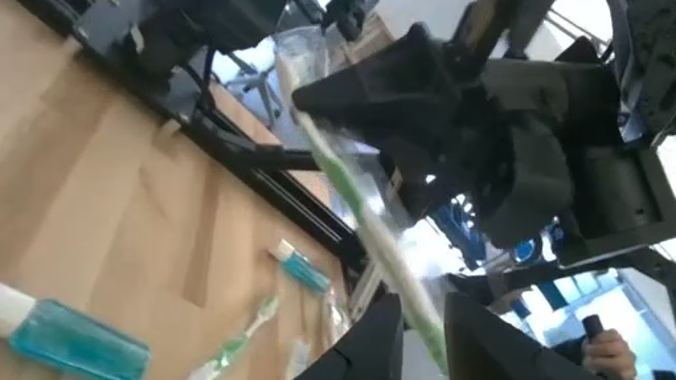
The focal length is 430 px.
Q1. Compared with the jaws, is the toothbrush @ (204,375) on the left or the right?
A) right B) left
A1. B

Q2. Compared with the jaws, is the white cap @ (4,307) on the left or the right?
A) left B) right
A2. A

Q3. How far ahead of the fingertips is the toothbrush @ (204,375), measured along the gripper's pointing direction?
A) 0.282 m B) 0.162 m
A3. B

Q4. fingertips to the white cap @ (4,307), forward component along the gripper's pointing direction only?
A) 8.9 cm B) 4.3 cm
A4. A

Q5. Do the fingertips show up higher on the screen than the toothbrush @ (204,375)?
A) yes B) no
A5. A

